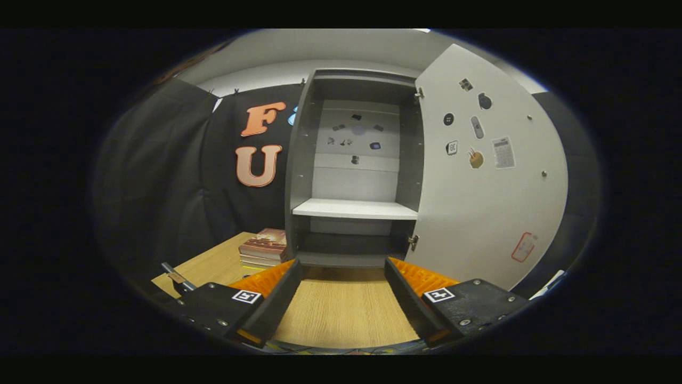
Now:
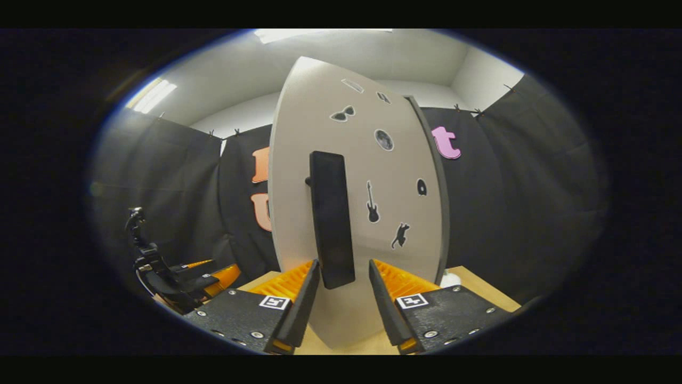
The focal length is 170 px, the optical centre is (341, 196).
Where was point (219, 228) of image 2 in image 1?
[196, 182]
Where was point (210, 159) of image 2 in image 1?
[202, 113]
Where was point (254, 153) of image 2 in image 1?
[249, 110]
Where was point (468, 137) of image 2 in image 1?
hidden
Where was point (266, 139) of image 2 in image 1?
[265, 99]
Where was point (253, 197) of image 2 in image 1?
[238, 150]
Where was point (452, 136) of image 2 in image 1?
hidden
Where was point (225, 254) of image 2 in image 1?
[197, 211]
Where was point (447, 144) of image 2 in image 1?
hidden
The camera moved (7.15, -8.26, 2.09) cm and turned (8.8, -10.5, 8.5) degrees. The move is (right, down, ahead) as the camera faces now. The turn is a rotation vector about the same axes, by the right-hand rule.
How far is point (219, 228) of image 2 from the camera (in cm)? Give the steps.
Same point in image 1: (196, 182)
Lens distortion: too large to triangulate
Estimated depth: about 90.8 cm
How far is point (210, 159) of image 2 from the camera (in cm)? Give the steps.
Same point in image 1: (202, 113)
Lens distortion: too large to triangulate
Estimated depth: about 88.0 cm
